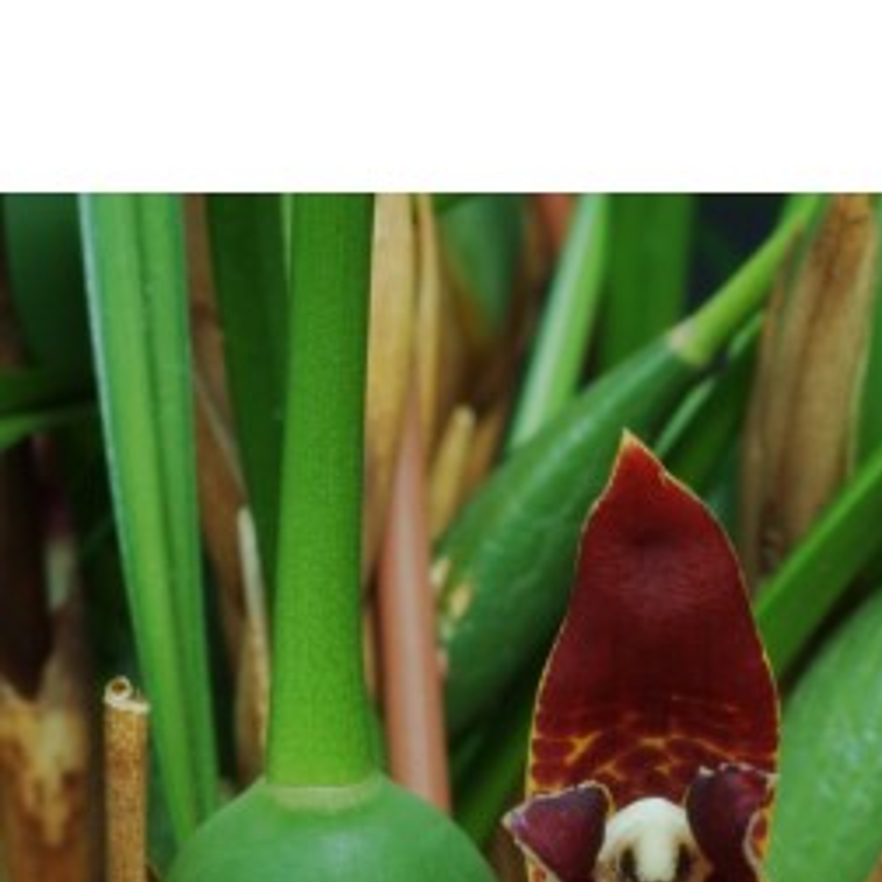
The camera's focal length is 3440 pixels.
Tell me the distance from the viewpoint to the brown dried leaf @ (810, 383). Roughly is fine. 0.18 m
